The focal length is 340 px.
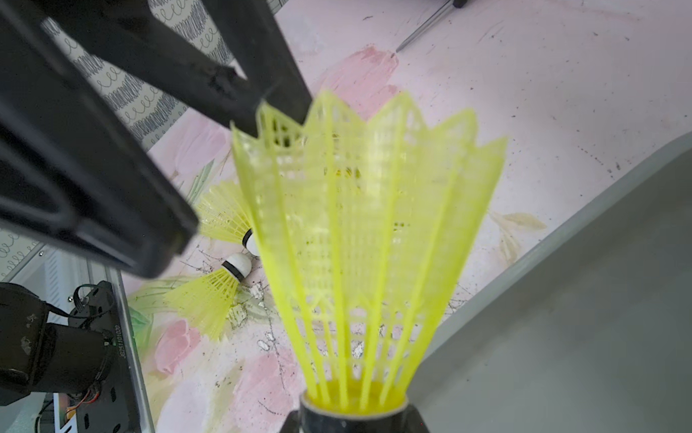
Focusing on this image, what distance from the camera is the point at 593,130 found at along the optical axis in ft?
0.856

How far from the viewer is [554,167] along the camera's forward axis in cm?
26.2

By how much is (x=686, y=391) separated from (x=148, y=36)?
0.944 ft

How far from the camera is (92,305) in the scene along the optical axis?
0.431 m

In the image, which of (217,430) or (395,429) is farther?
(217,430)

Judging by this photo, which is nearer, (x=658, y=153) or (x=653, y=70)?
(x=658, y=153)

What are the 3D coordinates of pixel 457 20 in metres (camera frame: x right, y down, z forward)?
(0.119, -0.193, 0.370)

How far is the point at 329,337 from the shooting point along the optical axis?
0.070 meters

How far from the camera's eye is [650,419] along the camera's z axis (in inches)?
7.09

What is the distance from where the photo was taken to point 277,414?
10.88 inches

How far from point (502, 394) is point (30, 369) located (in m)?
0.404

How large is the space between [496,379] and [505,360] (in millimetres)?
13

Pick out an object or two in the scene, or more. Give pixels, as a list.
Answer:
- neon-yellow shuttlecock [365, 252]

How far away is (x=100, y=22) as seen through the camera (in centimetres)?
9.6

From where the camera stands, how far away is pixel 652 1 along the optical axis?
0.283 metres

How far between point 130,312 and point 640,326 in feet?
1.608

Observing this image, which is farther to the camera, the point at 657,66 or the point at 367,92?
the point at 367,92

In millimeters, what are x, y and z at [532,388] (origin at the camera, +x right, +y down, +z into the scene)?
(117, 101, 208)
